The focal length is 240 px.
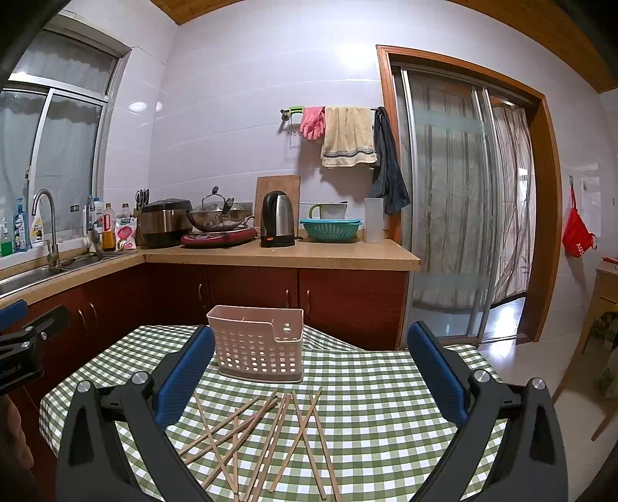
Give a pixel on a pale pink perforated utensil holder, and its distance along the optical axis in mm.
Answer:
(258, 347), 421 mm

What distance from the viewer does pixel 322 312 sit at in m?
0.82

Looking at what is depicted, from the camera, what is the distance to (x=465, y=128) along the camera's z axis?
1.28 meters

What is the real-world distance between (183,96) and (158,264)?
1336mm

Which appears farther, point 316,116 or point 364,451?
point 316,116

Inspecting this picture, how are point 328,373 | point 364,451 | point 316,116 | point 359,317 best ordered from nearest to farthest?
point 364,451 → point 328,373 → point 359,317 → point 316,116

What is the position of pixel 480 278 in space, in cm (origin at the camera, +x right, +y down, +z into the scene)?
(123.8, 12.9, 140.9)

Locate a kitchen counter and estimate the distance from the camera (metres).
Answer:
[278, 251], 0.863 metres

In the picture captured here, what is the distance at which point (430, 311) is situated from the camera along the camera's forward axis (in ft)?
5.25

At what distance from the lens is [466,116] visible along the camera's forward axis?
1.25 m

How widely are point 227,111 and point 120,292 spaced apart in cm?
125.1

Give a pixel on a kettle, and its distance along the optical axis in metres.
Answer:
[278,217], 0.945 metres

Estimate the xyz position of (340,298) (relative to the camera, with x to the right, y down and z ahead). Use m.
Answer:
(0.100, 0.131, 0.804)

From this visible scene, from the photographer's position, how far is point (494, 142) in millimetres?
1121

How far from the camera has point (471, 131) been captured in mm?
1275

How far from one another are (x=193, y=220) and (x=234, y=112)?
0.80 metres

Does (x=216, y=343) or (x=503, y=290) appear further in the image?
(x=503, y=290)

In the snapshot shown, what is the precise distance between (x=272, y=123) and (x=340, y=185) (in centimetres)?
56.6

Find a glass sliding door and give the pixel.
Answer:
[456, 216]

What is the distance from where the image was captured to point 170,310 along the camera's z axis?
36.55 inches

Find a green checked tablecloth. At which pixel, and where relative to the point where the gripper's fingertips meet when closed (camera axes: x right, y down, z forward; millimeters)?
(379, 402), offset (126, 229, 245)

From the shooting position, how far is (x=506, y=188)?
130.8 cm
